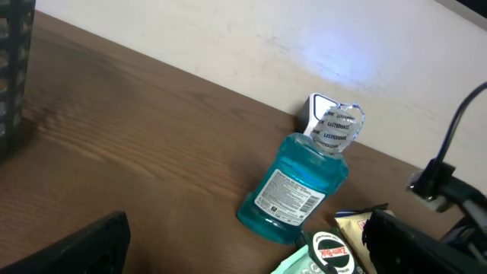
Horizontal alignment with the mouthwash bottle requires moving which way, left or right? right
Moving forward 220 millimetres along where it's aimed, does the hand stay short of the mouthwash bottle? no
